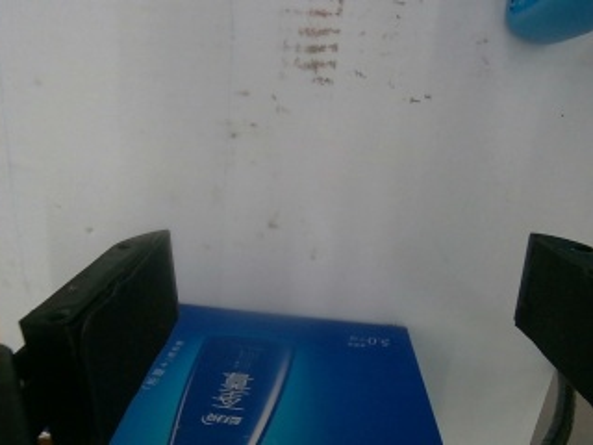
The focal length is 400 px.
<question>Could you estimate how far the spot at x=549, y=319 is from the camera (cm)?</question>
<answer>8.3 cm.</answer>
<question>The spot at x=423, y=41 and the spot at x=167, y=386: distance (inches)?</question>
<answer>11.3 in.</answer>
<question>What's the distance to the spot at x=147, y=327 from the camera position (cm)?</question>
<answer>7.9 cm.</answer>
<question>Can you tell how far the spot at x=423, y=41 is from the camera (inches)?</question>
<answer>11.1 in.</answer>
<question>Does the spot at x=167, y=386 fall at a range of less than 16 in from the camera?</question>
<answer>Yes.</answer>
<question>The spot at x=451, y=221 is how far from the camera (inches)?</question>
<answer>12.4 in.</answer>
